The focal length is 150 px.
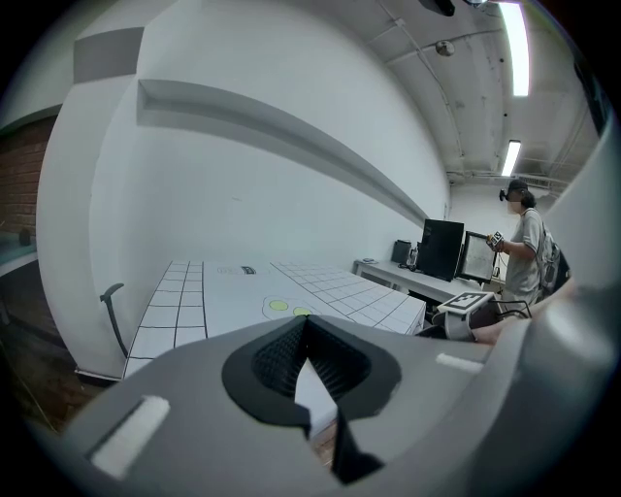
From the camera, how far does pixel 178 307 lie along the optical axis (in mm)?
227

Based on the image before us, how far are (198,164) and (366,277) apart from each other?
133.5 cm

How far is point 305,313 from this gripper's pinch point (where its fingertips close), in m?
0.24

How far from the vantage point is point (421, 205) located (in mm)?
1588

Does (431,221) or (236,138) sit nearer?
(236,138)

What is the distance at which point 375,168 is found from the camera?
3.017 ft

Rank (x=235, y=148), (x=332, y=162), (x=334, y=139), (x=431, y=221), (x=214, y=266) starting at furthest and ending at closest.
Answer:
(x=431, y=221) > (x=332, y=162) > (x=334, y=139) > (x=235, y=148) > (x=214, y=266)

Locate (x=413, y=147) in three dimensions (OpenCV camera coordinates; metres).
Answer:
(1.235, -1.181, 1.306)

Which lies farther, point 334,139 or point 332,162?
point 332,162

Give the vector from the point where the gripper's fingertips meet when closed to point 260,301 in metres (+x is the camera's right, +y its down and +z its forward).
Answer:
(-0.126, 0.079, 0.228)

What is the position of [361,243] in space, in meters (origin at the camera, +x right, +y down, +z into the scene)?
(0.441, -0.035, 1.185)

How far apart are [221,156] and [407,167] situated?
1.61m

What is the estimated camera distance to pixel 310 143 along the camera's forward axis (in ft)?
2.45

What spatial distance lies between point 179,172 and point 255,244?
471 mm

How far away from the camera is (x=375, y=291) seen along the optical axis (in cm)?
52.2

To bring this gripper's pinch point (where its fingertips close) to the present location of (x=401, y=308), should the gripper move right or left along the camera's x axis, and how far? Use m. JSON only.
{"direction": "right", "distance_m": 0.280}

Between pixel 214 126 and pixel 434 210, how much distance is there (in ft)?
10.00

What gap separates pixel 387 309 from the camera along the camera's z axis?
1.267 ft

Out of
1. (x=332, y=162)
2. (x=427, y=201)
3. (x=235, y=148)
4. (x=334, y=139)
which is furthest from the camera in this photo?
(x=427, y=201)

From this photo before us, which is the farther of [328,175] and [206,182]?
[328,175]

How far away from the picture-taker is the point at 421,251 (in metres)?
1.08

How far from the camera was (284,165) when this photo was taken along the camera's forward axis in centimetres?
70.4

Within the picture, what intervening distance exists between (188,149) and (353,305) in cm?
85.8

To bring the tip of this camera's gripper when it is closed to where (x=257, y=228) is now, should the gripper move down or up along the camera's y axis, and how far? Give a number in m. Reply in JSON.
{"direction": "up", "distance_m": 0.145}

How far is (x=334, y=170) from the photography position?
89.0 cm

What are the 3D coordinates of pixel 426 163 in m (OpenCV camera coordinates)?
(1.695, -1.210, 1.607)

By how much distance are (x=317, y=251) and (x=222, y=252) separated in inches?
21.73
